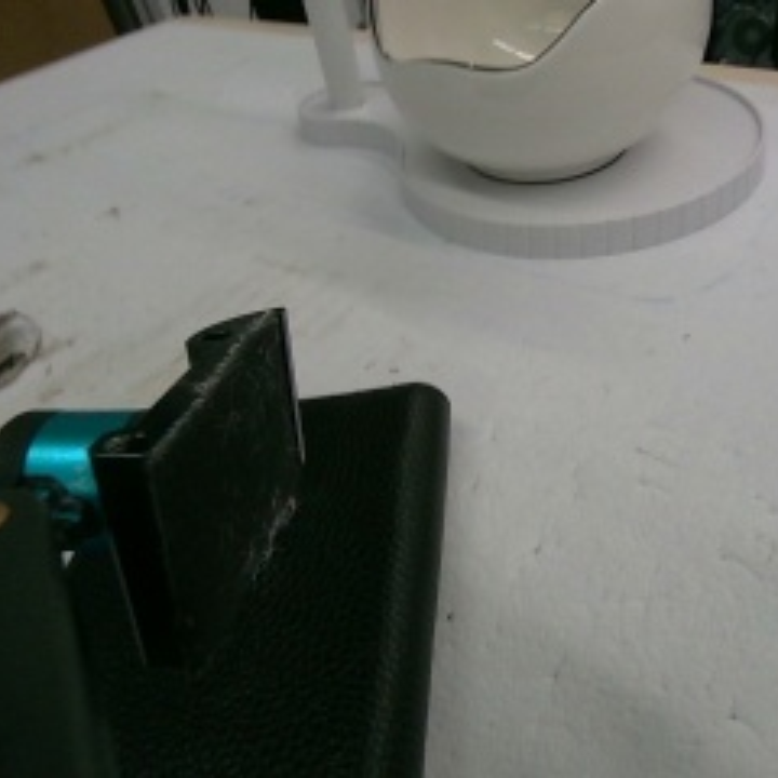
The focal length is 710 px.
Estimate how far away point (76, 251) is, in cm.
33.2
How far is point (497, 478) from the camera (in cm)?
19.8
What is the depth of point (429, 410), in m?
0.194
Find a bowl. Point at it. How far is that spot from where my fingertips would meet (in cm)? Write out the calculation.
Where the fingertips would meet: pixel (550, 429), depth ≈ 11.2 cm
Bowl: pixel (533, 85), depth ≈ 24.2 cm
Forward = object depth − fingertip depth = 24.2 − 11.2 = 13.0 cm
Right of the fingertips ≈ 0.4 cm
Down from the fingertips ≈ -11.1 cm
Straight-line distance = √(forward² + right² + down²) = √(13.0² + 0.4² + (-11.1)²) = 17.1 cm
